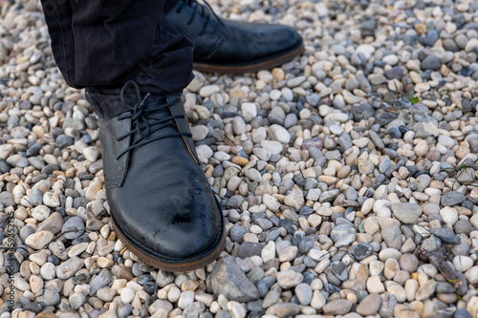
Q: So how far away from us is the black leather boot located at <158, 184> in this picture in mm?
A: 645 mm.
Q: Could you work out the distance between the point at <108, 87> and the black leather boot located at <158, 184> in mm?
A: 118 mm.
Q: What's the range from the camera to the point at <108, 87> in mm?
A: 674 mm.
